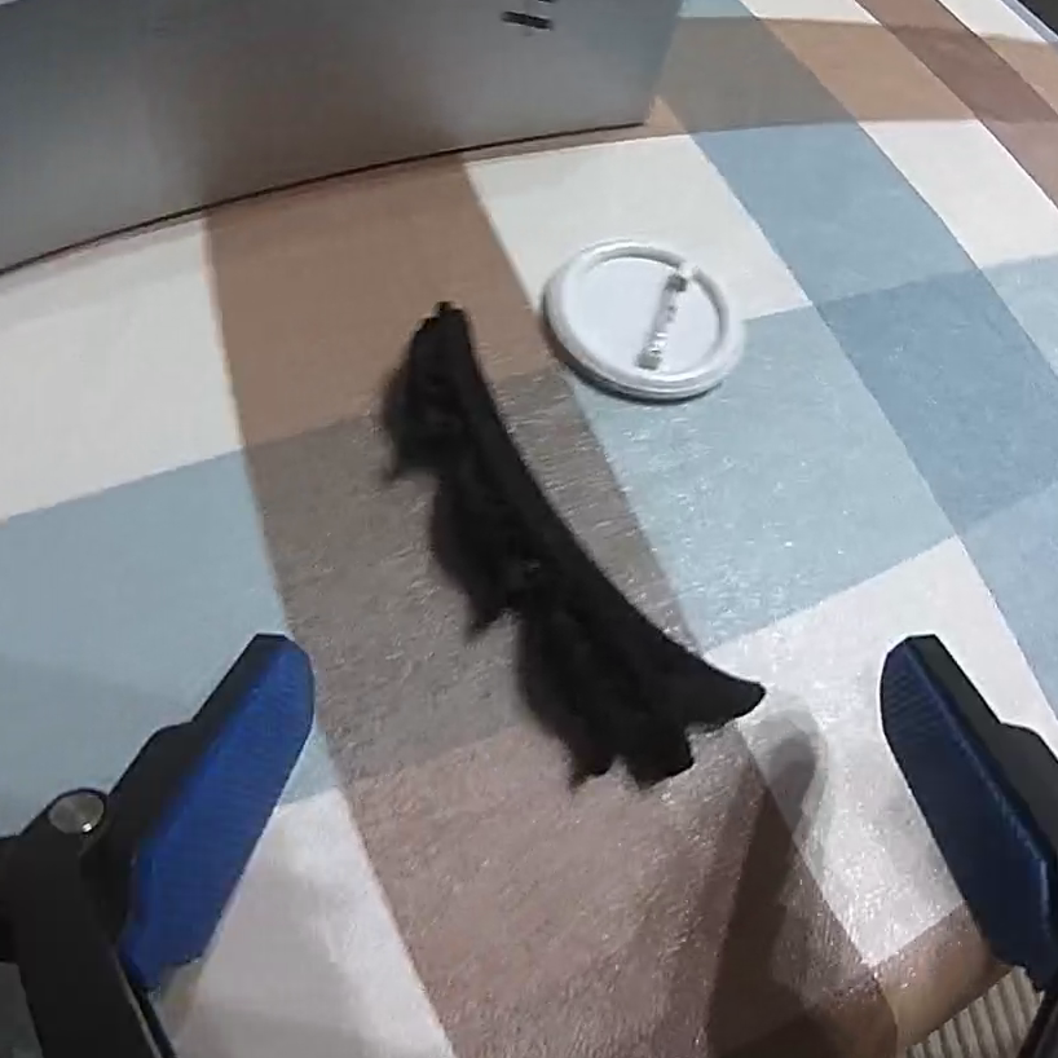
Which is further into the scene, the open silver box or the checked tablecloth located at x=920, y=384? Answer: checked tablecloth
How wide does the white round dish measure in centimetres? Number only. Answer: 4.3
